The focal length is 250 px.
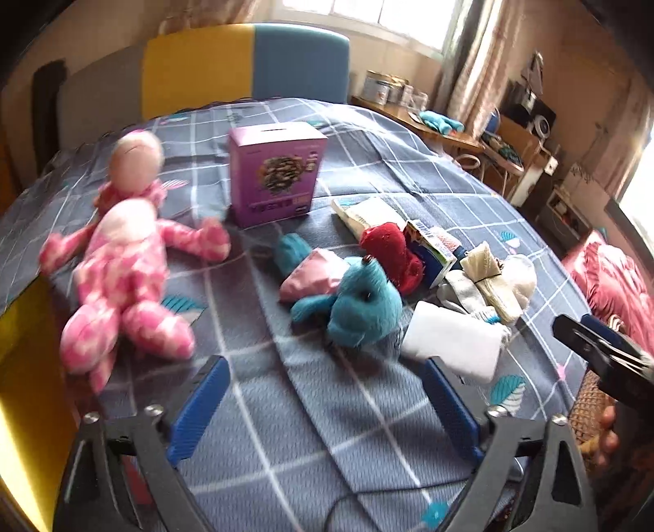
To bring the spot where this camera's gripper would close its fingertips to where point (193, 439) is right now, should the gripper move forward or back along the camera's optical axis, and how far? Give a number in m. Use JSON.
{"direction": "back", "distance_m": 0.062}

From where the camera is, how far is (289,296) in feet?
0.781

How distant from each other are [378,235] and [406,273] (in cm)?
5.5

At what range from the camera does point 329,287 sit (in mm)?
224

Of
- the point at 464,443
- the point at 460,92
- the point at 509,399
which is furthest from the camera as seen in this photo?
the point at 460,92

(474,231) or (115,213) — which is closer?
(115,213)

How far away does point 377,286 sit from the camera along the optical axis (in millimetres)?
203

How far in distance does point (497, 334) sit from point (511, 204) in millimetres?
2210

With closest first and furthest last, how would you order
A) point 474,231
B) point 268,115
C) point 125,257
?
point 125,257 < point 474,231 < point 268,115

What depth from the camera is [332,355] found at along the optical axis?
216 mm

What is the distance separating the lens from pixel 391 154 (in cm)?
48.6

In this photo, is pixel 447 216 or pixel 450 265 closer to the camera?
pixel 450 265

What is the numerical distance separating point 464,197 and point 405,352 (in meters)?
0.451

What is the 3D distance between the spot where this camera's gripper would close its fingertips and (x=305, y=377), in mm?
79

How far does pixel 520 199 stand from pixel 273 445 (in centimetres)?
250.3

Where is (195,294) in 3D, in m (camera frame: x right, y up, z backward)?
(-0.130, -0.009, -0.229)

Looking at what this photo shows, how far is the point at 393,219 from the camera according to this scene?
334 millimetres

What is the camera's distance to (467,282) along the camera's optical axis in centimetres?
26.6

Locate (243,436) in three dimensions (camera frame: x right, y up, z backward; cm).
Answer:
(-6.2, -11.5, -16.0)

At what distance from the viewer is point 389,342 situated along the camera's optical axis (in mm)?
236

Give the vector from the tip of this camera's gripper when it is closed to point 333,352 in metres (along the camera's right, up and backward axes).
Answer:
(0.008, -0.025, -0.087)

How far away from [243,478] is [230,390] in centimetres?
7.4

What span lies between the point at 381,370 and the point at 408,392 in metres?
0.031

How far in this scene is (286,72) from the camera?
619mm

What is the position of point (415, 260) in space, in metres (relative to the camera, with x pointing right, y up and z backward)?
(0.105, 0.029, -0.277)

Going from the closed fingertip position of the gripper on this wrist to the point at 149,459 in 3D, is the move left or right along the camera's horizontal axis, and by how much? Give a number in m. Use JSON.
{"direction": "left", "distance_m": 0.047}
